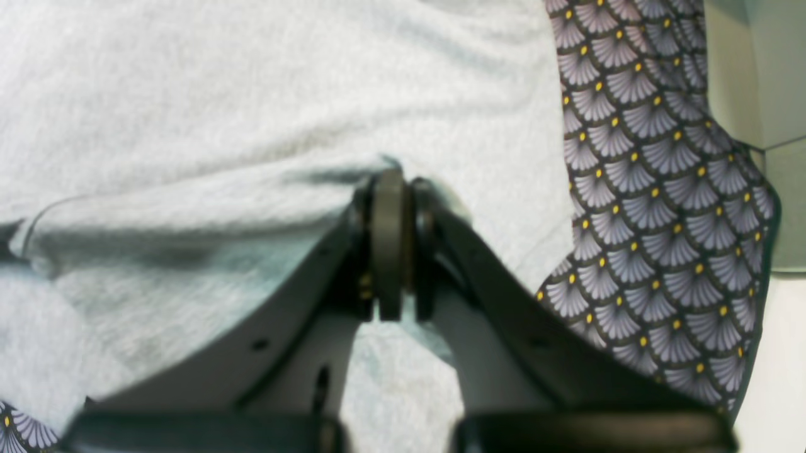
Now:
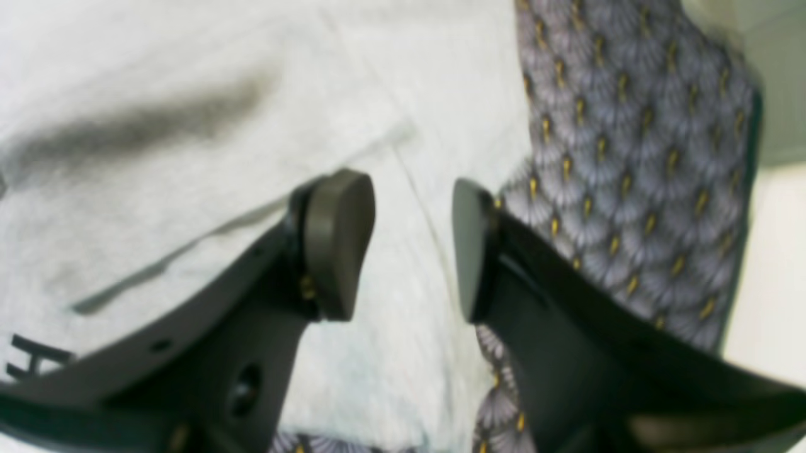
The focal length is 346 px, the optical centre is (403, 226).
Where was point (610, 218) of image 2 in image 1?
[639, 315]
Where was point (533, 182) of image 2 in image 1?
[571, 277]
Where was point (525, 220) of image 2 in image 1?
[563, 311]
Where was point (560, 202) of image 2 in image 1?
[595, 297]
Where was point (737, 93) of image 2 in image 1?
[755, 207]
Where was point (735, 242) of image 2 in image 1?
[753, 345]
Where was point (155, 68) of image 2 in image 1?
[246, 160]
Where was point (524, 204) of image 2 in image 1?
[563, 296]
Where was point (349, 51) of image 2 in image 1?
[417, 152]
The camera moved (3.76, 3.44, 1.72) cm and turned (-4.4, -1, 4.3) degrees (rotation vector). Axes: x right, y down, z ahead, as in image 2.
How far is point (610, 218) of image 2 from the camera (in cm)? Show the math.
Match in image 1: (639, 315)
Lens distortion: small
With the camera's turn undone = (639, 315) rotated by (4.4, 1, -4.3) degrees = (649, 270)
Parallax in y = 270 − 218 = 52 px
Pixels from centre = 270 − 226 = 44 px
Depth = (focal length × move down − pixels from centre × move ahead) ÷ parallax = (346 × 3.44 − 44 × 1.72) ÷ 52 = (1190.24 − 75.68) ÷ 52 = 1114.56 ÷ 52 = 21.4 cm
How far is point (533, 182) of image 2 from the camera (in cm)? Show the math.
Match in image 1: (571, 277)
Lens distortion: small
With the camera's turn undone = (571, 277) rotated by (4.4, 1, -4.3) degrees = (580, 238)
Parallax in y = 238 − 182 = 56 px
Pixels from centre = 238 − 226 = 12 px
Depth = (focal length × move down − pixels from centre × move ahead) ÷ parallax = (346 × 3.44 − 12 × 1.72) ÷ 56 = (1190.24 − 20.64) ÷ 56 = 1169.6 ÷ 56 = 20.9 cm
